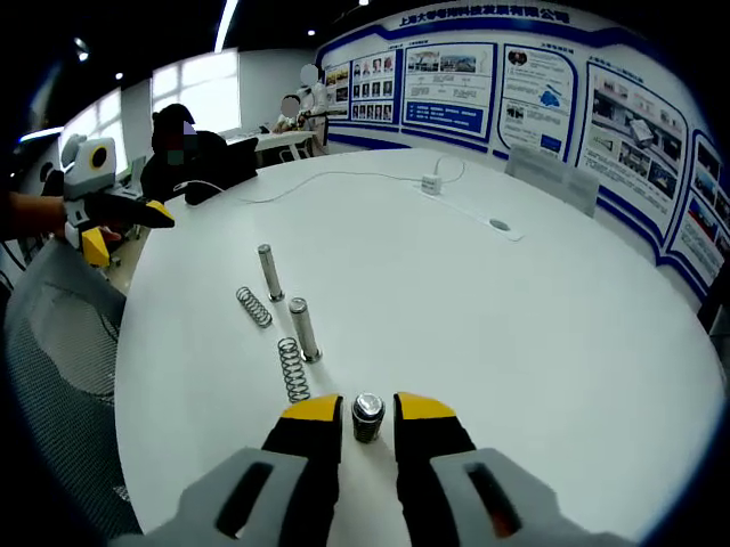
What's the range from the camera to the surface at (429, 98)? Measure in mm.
1984

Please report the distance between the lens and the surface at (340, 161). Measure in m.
0.715

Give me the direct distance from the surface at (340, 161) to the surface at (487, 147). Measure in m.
1.818

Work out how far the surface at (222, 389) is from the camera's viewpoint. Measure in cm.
14.8

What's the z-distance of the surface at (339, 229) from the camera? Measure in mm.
339

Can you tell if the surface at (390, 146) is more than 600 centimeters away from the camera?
no

